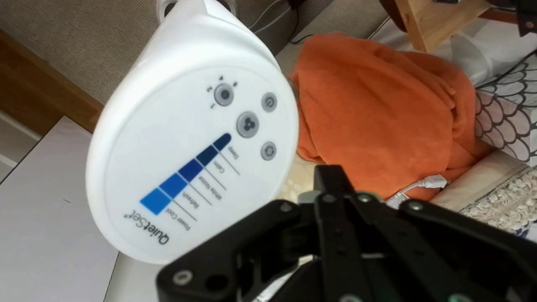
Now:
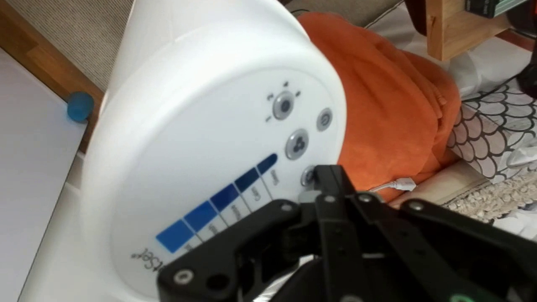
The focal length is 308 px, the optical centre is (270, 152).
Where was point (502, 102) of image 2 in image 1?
[520, 80]
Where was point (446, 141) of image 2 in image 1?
[473, 131]
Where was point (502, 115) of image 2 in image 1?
[521, 93]
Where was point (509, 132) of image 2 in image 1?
[530, 109]
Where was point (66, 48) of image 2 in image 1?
hidden
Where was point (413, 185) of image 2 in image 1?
[443, 181]
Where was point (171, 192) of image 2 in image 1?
[129, 177]
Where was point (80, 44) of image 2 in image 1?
hidden
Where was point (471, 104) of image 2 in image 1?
[487, 89]
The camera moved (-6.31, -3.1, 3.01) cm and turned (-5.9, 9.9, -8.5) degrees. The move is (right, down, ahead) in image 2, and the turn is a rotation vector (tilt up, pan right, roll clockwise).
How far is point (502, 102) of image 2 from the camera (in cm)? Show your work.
Same point in image 1: (520, 80)
Lens distortion: small
Corrected for the turn = (520, 80) rotated by (5.9, -9.9, 8.5) degrees = (455, 87)
Shift in x = 455 - 502 = -47 px
Pixels from centre = 455 - 270 = 185 px
Depth = (focal length * move right - pixels from centre * move ahead) / shift = (308 * (-6.31) - 185 * 3.01) / (-47) = (-1943.48 - 556.85) / (-47) = -2500.33 / (-47) = 53.2 cm
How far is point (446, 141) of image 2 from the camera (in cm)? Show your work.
Same point in image 1: (473, 131)
Lens distortion: small
Corrected for the turn = (473, 131) rotated by (5.9, -9.9, 8.5) degrees = (408, 126)
Shift in x = 408 - 446 = -38 px
Pixels from centre = 408 - 270 = 138 px
Depth = (focal length * move right - pixels from centre * move ahead) / shift = (308 * (-6.31) - 138 * 3.01) / (-38) = (-1943.48 - 415.38) / (-38) = -2358.86 / (-38) = 62.1 cm
